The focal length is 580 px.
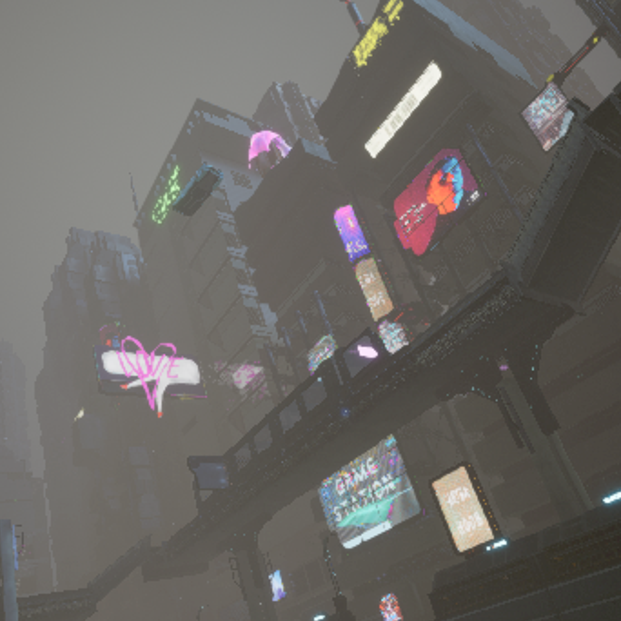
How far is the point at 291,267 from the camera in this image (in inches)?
2203

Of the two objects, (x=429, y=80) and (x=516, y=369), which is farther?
(x=429, y=80)

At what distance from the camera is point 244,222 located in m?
63.3

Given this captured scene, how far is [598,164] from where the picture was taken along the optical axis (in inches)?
983

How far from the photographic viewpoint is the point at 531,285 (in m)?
25.7

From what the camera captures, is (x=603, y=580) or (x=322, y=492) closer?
(x=603, y=580)

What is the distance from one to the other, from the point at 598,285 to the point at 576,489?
1321 cm

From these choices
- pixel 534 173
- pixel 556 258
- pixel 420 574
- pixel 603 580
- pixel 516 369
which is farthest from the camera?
pixel 534 173

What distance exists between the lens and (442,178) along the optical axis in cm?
4090

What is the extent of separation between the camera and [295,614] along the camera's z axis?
54.2 m

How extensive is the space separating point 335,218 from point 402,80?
449 inches

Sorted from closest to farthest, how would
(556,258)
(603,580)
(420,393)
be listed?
(603,580)
(556,258)
(420,393)

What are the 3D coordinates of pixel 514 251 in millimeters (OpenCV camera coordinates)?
(8805, -2320, 26449)

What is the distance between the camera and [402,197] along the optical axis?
43488 mm

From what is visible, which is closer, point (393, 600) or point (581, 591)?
point (581, 591)

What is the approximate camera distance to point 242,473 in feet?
129

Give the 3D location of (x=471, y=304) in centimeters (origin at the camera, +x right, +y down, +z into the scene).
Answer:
(710, -8, 2664)

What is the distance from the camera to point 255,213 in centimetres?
6183

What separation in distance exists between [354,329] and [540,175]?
1743 cm

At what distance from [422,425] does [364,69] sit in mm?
29451

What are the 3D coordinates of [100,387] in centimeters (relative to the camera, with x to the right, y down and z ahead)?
(-2436, 915, 6578)

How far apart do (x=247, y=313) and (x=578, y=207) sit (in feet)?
160

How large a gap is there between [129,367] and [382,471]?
127 ft
